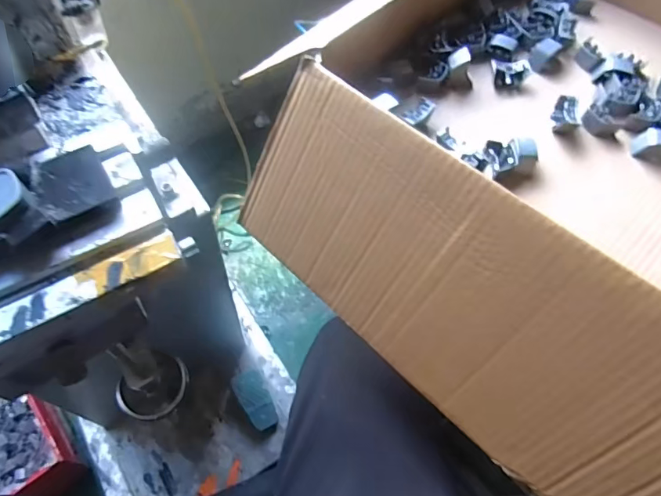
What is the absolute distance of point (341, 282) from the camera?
1.531 feet

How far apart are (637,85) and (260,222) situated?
42.1 centimetres

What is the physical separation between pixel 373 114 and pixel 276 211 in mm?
150

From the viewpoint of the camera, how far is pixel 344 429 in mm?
510

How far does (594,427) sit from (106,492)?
861 millimetres

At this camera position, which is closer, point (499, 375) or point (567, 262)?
point (567, 262)

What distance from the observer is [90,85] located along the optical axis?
42.6 centimetres

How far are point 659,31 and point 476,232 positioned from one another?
1.357ft

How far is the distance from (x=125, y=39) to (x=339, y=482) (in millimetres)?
934

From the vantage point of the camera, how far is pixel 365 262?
445 mm

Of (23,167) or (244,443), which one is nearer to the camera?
(23,167)

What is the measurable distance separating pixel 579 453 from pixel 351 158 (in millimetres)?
295

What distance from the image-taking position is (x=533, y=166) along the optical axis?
475mm

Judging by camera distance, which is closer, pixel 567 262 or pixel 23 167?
pixel 23 167

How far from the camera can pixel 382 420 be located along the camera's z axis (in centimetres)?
51.3

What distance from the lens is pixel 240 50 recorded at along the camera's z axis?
1110 mm

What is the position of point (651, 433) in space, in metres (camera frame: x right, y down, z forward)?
(0.218, 0.128, 0.354)

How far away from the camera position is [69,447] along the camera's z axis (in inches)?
35.32

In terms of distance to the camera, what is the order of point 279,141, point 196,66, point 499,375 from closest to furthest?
point 499,375
point 279,141
point 196,66

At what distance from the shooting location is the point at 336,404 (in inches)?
21.08

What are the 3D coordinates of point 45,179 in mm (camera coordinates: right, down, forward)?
(-173, -42, 256)

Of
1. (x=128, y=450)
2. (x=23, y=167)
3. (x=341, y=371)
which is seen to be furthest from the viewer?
(x=128, y=450)

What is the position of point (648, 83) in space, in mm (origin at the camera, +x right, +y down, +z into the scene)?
(331, -175, 536)
